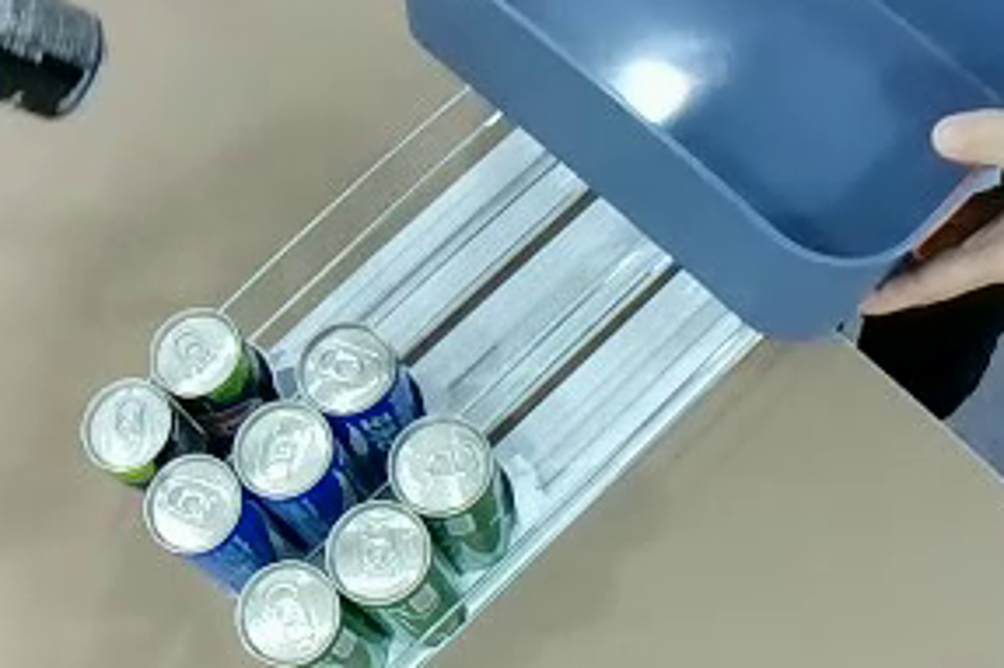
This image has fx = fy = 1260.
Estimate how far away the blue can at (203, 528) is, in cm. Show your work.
Actual span ≈ 4.6 cm
Edge pixels: (174, 552), (245, 494)
Apparent span = √((245 - 174)² + (552 - 494)²) = 92 px
Distance from the camera = focal length × actual span / apparent span = 1260 × 4.6 / 92 = 63.0 cm
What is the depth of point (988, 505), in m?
0.717
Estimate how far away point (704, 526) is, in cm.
73.3
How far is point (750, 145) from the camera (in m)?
0.571
